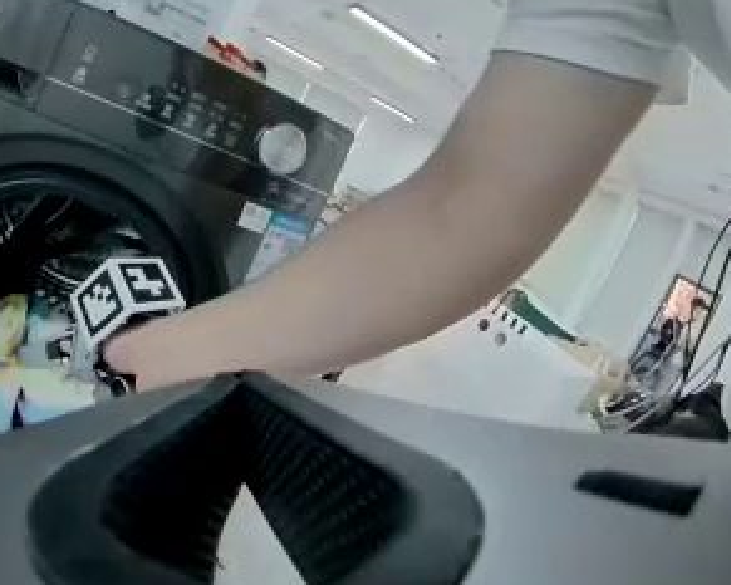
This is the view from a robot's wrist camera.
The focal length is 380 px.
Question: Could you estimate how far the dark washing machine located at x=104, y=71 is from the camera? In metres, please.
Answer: 0.28m

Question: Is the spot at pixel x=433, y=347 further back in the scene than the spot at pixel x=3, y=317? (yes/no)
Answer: yes

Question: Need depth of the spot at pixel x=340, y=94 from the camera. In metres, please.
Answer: 5.19m

